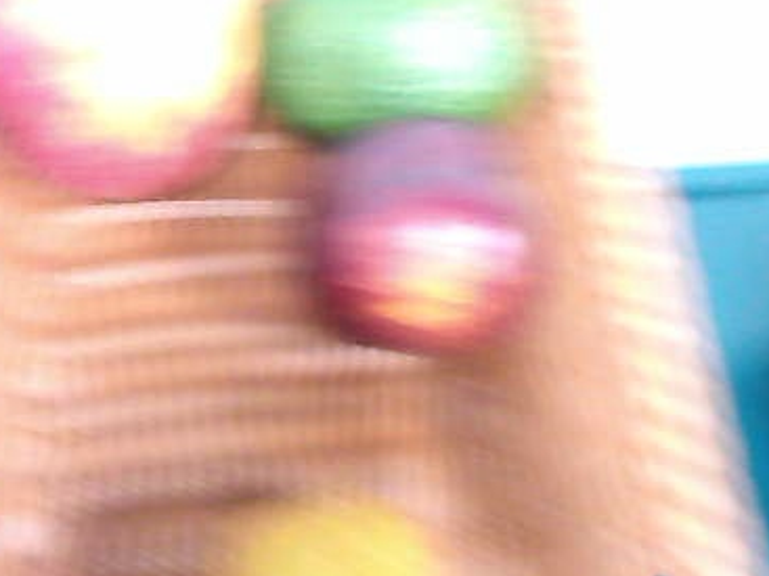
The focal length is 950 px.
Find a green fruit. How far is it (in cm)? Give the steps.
Location: (397, 40)
Edge pixels: (264, 54), (520, 20)
Size in the image = sqrt((520 - 264)^2 + (54 - 20)^2) = 258 px
Actual size: about 7.3 cm
Distance from the camera = focal length * actual size / size in the image = 950 * 7.3 / 258 = 26.9 cm
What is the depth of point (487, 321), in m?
0.25
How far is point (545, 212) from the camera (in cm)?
27.0
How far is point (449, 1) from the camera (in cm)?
26.3
